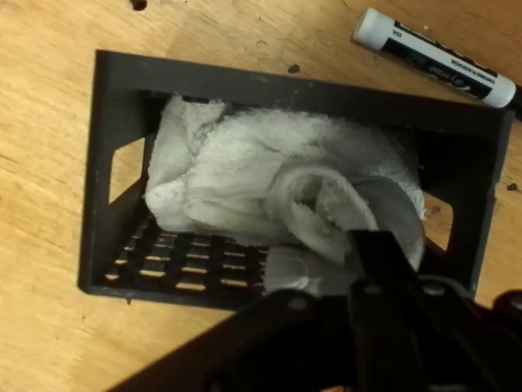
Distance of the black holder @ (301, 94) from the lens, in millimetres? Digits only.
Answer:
165
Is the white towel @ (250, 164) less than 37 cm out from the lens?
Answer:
Yep
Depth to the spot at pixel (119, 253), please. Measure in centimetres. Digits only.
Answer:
21.0
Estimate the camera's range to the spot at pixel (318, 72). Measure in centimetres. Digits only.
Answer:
29.7
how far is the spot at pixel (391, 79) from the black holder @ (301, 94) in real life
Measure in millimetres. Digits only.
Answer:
151
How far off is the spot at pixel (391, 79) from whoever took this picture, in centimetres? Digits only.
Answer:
29.9
